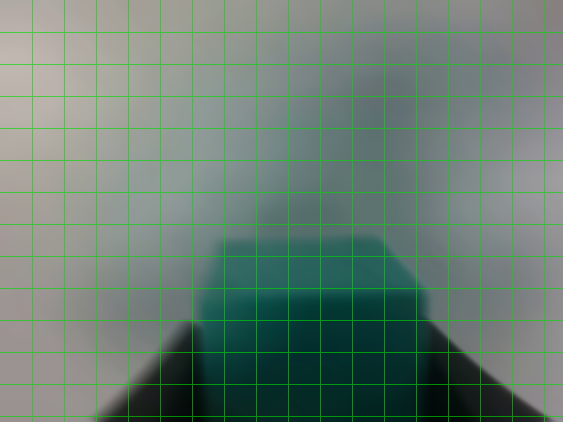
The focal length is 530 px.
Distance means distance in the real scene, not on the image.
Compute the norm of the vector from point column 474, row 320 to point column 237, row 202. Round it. ~9 centimeters
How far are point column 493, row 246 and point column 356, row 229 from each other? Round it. ~5 centimeters
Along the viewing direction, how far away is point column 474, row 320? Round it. ~19 centimeters
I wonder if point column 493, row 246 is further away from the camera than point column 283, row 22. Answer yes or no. yes
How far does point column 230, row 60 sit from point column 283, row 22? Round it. ~2 centimeters
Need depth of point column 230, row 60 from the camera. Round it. ~15 centimeters
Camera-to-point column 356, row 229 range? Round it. ~17 centimeters
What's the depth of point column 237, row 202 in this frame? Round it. ~16 centimeters
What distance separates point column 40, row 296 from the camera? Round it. ~16 centimeters
